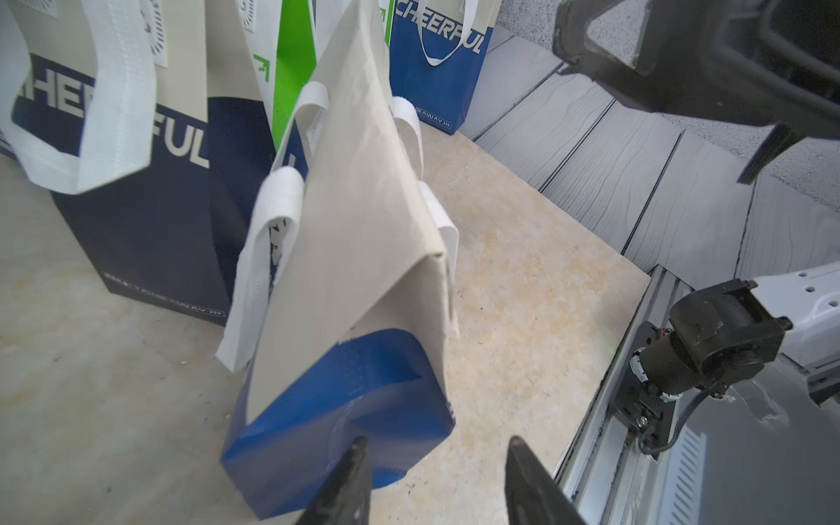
Q1. how far away is the white handle seen at x=115, y=148 from the camera in this shot
Use cm. Tell me briefly.
A1. About 13.9 cm from the camera.

Q2. how far to strafe and how far to raise or lower to aim at the white handle seen at x=115, y=148
Use cm. Answer in a sentence.
A2. Translate 14.9 cm left and 7.6 cm up.

